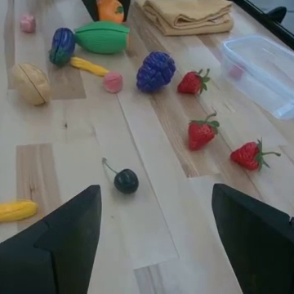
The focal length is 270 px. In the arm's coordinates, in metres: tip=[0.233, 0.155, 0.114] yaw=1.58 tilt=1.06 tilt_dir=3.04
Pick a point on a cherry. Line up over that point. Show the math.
Cherry: pixel (125, 179)
Spot straight below the gripper: (112, 280)
Gap right in the picture ≈ 0.007 m
Gap up in the picture ≈ 0.088 m
Picture right, in the arm's axes = (cos(yaw), sin(yaw)) = (cos(1.58), sin(1.58)) = (-0.009, 1.000)
Picture up, in the arm's axes = (-sin(yaw), cos(yaw)) = (-1.000, -0.009)
Move = gap right × picture right + gap up × picture up = 0.007 × (-0.009, 1.000) + 0.088 × (-1.000, -0.009) = (-0.088, 0.006) m
New position = tip + move = (0.233, 0.155) + (-0.088, 0.006) = (0.145, 0.161) m
Distance to move = √((-0.088)² + 0.006²) = 0.088 m
Lined up before moving (within 0.02 m)? 0.088 ≥ 0.02, so no
